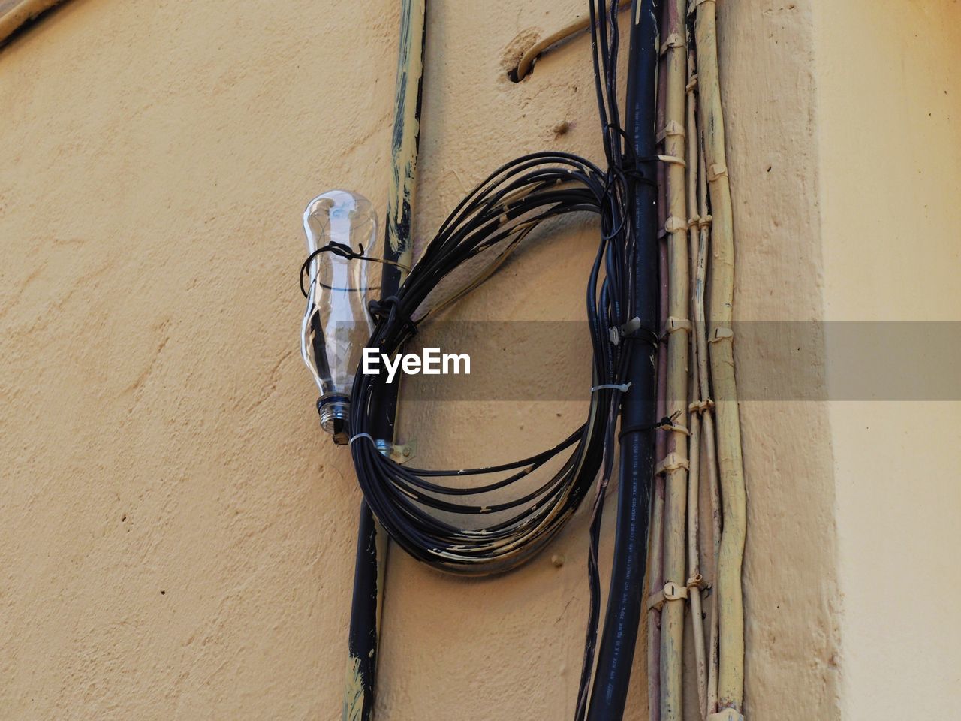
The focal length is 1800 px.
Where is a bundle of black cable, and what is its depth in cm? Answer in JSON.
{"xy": [584, 447], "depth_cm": 137.8}
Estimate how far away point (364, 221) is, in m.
1.638
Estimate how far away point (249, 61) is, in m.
1.952
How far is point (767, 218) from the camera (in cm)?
137.9
